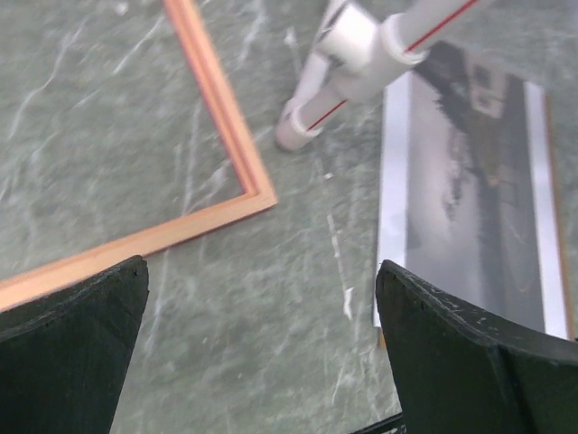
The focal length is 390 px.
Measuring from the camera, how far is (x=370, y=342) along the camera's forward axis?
15.83 inches

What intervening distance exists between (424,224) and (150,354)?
32.5cm

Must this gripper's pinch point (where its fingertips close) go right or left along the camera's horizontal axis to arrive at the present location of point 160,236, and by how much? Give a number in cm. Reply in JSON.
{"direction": "left", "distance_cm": 9.5}

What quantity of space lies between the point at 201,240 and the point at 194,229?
0.073 feet

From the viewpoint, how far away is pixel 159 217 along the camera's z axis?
33.6cm

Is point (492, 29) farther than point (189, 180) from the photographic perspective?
Yes

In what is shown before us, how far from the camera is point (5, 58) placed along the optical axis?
0.31 m

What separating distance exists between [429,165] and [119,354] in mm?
441

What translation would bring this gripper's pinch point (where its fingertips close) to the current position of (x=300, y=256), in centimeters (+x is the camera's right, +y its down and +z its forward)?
(2.2, 2.1, 23.9)

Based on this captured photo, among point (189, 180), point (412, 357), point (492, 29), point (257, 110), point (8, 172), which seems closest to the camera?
point (412, 357)

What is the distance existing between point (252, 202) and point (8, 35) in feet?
0.81

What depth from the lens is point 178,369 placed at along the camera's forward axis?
318 millimetres

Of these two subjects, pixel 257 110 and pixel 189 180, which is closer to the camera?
pixel 189 180

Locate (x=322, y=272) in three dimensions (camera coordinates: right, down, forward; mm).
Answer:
(34, 56, 395)

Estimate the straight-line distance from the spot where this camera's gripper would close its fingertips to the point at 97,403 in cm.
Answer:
6.9

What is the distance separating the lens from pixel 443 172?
0.49 metres

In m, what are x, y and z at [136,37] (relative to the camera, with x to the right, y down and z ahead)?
(-0.143, -0.169, 0.361)

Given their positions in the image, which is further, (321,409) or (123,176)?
(321,409)

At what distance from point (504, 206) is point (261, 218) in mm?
347

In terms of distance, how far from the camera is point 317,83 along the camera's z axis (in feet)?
1.34

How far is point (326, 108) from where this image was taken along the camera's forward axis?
0.32 m

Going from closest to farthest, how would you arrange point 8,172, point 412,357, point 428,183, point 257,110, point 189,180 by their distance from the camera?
point 412,357 → point 8,172 → point 189,180 → point 257,110 → point 428,183

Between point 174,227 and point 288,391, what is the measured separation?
0.18 m

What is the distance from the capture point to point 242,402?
0.34m

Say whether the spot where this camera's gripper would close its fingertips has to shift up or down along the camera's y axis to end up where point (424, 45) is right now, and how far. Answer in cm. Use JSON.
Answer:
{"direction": "up", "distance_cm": 11.9}

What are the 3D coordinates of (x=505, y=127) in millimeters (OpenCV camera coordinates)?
(310, -129, 566)

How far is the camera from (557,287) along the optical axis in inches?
20.98
